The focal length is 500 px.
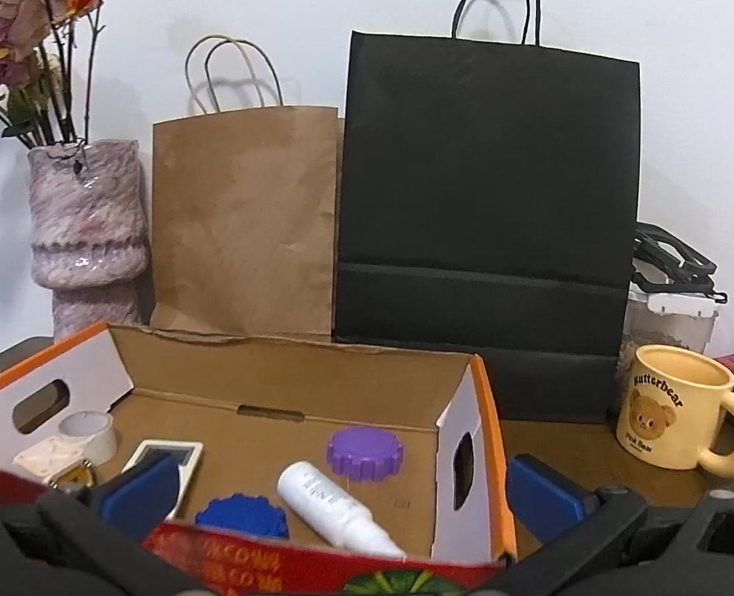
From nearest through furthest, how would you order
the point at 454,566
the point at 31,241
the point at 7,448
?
the point at 454,566 < the point at 7,448 < the point at 31,241

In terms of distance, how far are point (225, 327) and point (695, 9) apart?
640 mm

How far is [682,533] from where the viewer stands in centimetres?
6.5

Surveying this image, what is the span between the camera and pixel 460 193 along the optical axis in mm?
396

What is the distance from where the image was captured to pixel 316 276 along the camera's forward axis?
1.512 feet

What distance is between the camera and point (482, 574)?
0.161 meters

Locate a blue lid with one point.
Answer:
[242, 514]

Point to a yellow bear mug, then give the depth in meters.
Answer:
[679, 407], 0.325 meters

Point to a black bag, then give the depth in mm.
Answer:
(484, 202), 395 mm

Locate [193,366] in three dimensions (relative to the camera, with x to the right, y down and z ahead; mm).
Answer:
(-150, 58, 412)

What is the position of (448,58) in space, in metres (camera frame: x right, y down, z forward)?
(0.068, -0.198, 0.377)

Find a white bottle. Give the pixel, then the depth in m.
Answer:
(332, 507), 0.254 m

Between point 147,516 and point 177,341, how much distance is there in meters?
0.325

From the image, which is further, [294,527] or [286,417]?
[286,417]

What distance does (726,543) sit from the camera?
0.066 meters

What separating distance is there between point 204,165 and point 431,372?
29.7 centimetres

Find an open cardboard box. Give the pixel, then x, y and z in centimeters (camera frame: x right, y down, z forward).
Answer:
(484, 393), at (7.4, 5.9, 30.4)

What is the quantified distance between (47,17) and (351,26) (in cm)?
30.2

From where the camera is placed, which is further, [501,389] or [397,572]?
[501,389]

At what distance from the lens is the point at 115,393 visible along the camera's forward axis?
0.397 metres

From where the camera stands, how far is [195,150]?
0.471 metres

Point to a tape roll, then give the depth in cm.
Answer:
(89, 434), 31.9 cm

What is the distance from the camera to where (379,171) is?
15.74 inches
